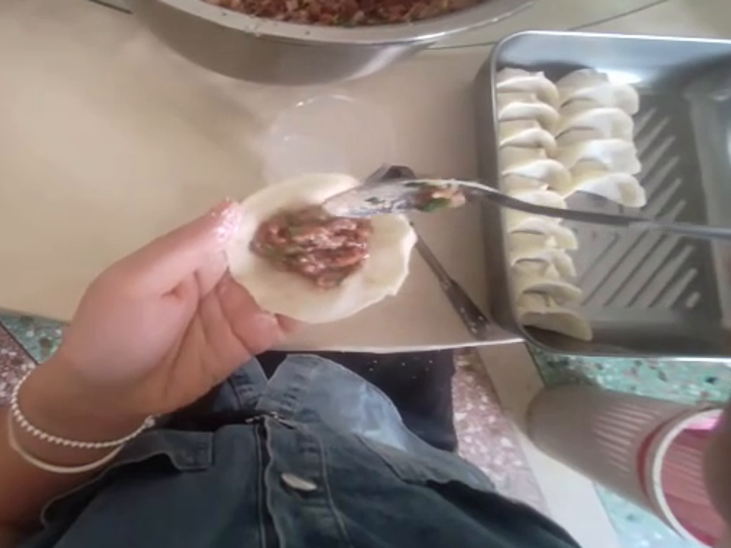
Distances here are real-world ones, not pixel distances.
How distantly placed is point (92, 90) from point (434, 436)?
1.696 ft

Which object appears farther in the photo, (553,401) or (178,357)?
(553,401)

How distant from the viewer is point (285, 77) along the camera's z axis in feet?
0.86

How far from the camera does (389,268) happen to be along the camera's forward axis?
0.18m

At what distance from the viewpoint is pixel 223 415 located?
36.2cm

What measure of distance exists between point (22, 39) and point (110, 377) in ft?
0.98

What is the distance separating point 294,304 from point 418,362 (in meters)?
0.41

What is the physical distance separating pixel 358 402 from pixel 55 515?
0.917 ft

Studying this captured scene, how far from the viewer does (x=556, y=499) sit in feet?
4.27

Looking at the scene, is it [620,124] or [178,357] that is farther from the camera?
[620,124]

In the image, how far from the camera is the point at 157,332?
5.56 inches

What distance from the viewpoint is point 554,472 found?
1.30 metres

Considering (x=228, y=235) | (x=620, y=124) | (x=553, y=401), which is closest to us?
(x=228, y=235)

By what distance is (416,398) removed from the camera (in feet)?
1.76

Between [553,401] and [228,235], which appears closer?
[228,235]

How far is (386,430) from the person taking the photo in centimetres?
44.2

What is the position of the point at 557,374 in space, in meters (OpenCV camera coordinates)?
(0.405, 0.295, 1.310)

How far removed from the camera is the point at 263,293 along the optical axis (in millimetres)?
175

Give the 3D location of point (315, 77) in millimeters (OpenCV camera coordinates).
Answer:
(-28, -156, 268)

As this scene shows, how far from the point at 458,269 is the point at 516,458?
3.623 feet

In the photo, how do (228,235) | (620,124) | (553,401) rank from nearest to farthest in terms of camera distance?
(228,235) → (620,124) → (553,401)

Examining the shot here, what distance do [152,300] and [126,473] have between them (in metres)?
0.15

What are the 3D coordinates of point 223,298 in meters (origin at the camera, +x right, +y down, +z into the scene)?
(-0.053, 0.013, 0.172)
